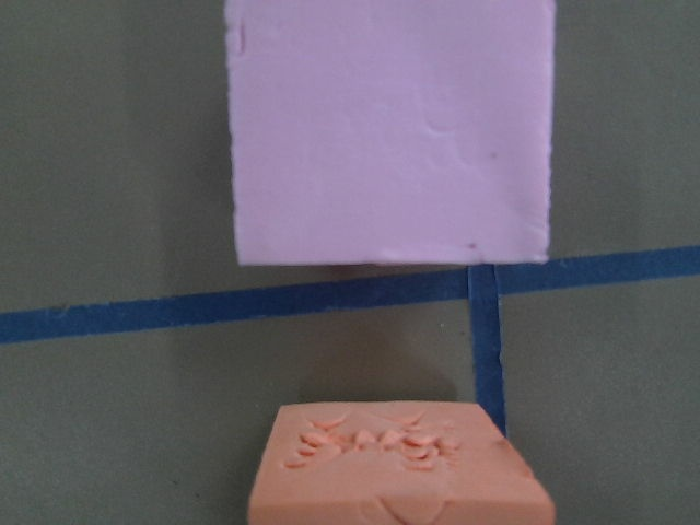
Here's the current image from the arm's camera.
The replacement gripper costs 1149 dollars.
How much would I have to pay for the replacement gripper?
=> The replacement gripper costs 1149 dollars.
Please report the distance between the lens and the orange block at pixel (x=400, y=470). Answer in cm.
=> 11.3 cm
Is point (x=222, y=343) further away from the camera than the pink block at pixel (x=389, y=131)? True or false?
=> true
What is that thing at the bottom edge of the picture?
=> An orange block with carved marks
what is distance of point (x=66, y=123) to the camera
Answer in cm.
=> 15.2 cm
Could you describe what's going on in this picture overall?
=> A pinkish-purple block reaches in from the top of the view, and an orange block with slanted sides and carved marks sits at the bottom. Behind them is a plain grey-brown surface with strips of blue tape, one running across and another meeting it and heading downward.
